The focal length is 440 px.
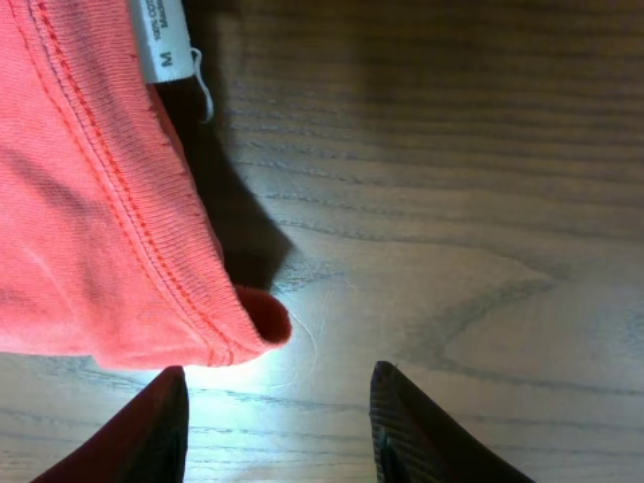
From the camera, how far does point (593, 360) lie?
19.1 centimetres

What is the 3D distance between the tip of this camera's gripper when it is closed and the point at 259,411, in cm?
9.7

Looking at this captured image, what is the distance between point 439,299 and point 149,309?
0.105m

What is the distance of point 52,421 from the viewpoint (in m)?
0.171

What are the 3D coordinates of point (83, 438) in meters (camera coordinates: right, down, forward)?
(-0.102, 0.085, 0.177)

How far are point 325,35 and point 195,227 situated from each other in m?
0.067

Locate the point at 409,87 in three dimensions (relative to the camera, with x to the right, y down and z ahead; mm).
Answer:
(26, -46, 134)

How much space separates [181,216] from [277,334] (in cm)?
5.5

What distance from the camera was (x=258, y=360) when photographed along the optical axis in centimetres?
17.1

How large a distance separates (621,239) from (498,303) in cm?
4.8

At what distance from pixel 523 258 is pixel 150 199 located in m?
0.131

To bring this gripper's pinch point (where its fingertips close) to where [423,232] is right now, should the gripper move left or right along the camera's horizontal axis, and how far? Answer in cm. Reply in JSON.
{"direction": "right", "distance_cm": 4.5}

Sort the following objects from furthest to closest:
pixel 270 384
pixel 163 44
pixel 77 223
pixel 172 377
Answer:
1. pixel 270 384
2. pixel 77 223
3. pixel 163 44
4. pixel 172 377

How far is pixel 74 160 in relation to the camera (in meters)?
0.120

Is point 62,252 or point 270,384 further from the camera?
point 270,384

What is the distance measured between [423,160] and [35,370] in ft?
0.542

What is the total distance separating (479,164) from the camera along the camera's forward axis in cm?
14.8

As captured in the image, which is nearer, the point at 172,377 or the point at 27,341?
the point at 172,377

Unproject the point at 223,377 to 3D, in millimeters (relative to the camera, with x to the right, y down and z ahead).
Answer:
(-40, 55, 172)

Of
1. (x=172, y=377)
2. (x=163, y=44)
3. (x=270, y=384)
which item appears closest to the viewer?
(x=172, y=377)

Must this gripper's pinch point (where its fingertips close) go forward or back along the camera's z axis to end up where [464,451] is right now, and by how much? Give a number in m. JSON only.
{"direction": "back", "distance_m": 0.033}

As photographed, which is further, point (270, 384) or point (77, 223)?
point (270, 384)

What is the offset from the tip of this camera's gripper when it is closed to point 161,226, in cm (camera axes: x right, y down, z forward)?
(-3.6, -3.9, 2.6)

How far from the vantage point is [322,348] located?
172 millimetres

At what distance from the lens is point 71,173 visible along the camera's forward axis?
0.123 metres

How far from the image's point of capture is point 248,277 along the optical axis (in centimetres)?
15.4

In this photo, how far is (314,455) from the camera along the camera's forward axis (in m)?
0.197
